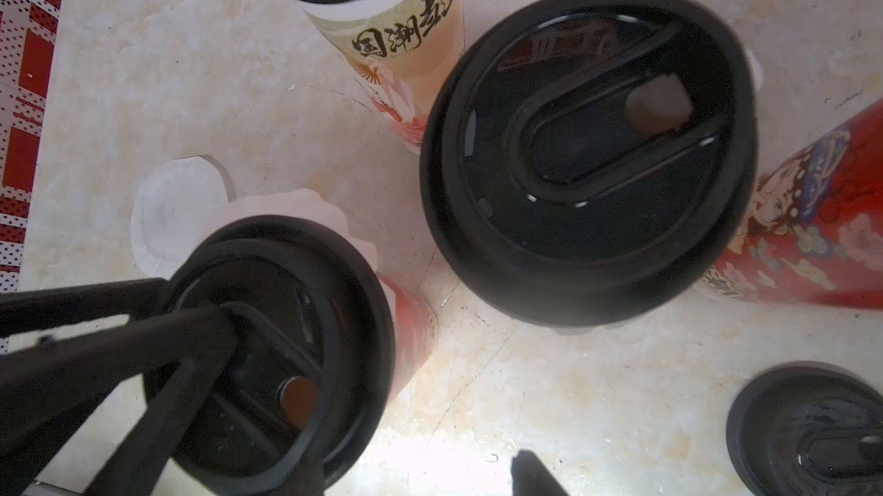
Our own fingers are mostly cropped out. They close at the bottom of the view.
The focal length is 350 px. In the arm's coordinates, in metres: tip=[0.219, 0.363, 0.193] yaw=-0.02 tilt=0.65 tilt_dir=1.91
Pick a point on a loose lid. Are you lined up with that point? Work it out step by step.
Loose lid: pixel (821, 443)
Going straight down, the gripper lands at: (476, 389)
Gap right in the picture ~ 0.204 m
Gap up in the picture ~ -0.020 m
Picture right, in the arm's axes = (cos(yaw), sin(yaw)) = (cos(-0.02), sin(-0.02)) = (1.000, -0.020)
Picture up, in the arm's axes = (-sin(yaw), cos(yaw)) = (0.020, 1.000)
Move = gap right * picture right + gap up * picture up = 0.204 * (1.000, -0.020) + (-0.020) * (0.020, 1.000) = (0.204, -0.024) m
Goal = tip + move = (0.219, 0.363) + (0.204, -0.024) = (0.423, 0.339) m
Length of the move = sqrt(0.204**2 + (-0.024)**2) = 0.205 m
Lined up (within 0.02 m)? 0.205 >= 0.02, so no
